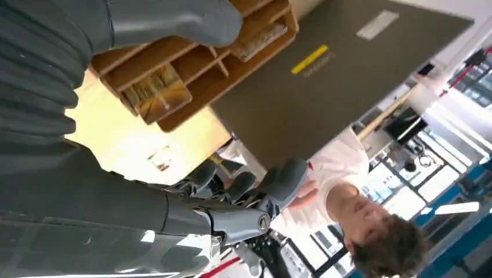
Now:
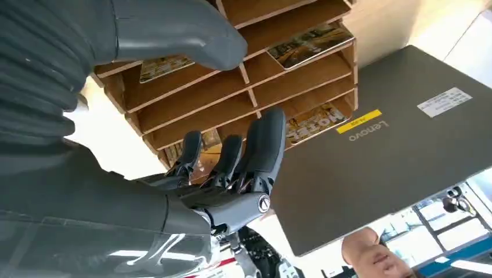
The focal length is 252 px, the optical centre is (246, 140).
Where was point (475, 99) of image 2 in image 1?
[402, 17]
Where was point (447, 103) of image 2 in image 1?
[380, 25]
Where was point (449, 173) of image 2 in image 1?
[392, 77]
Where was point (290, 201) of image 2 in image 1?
[262, 140]
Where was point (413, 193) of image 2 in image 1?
[367, 101]
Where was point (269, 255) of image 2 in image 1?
[269, 243]
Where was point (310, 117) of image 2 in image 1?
[256, 36]
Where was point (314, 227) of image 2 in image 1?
[289, 154]
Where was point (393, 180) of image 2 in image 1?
[348, 96]
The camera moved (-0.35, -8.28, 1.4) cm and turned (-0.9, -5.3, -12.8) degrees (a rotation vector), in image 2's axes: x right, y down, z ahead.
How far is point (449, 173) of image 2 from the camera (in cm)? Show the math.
In image 1: (392, 77)
Lens distortion: small
Corrected for the turn = (392, 77) rotated by (0.9, 5.3, 12.8) degrees = (437, 108)
Disparity in y = 108 - 173 = -65 px
Pixels from centre = 108 - 140 = -32 px
Depth = (focal length * move down - pixels from centre * move ahead) / disparity = (252 * (-8.28) - (-32) * 1.4) / (-65) = (-2086.56 - (-44.8)) / (-65) = -2041.76 / (-65) = 31.4 cm
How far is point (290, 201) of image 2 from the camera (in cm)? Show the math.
In image 1: (262, 140)
Lens distortion: small
Corrected for the turn = (262, 140) rotated by (0.9, 5.3, 12.8) degrees = (285, 142)
Disparity in y = 142 - 201 = -59 px
Pixels from centre = 142 - 140 = 2 px
Depth = (focal length * move down - pixels from centre * move ahead) / disparity = (252 * (-8.28) - 2 * 1.4) / (-59) = (-2086.56 - 2.8) / (-59) = -2089.36 / (-59) = 35.4 cm
